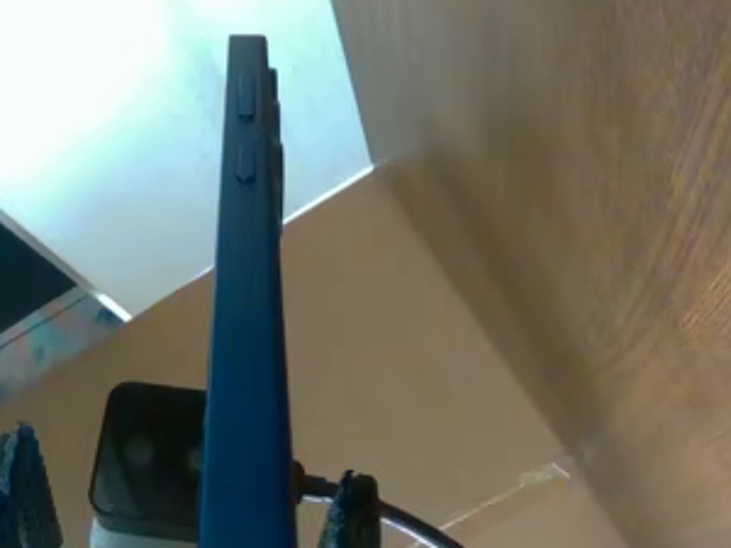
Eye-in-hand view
How far is the surface at (620, 349) from the surface at (505, 522), in inches? Format: JSON
Answer:
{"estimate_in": 14.6}
What's the distance to the surface at (566, 271) from the camera position, in inches? Format: JSON
Answer:
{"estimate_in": 20.7}
How long would a straight line from the surface at (164, 274) to the surface at (478, 510) be, in inches? Format: JSON
Answer:
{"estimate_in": 18.4}
What distance is the surface at (18, 276) from the camera at, in inches? Format: JSON
Answer:
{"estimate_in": 36.1}
If you stretched a string from the surface at (115, 79) straight to the surface at (566, 271), how long would it be, in inches? Format: JSON
Answer:
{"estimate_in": 16.3}
What's the camera depth reading for the surface at (478, 510), in inches? Format: JSON
Answer:
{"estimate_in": 32.4}
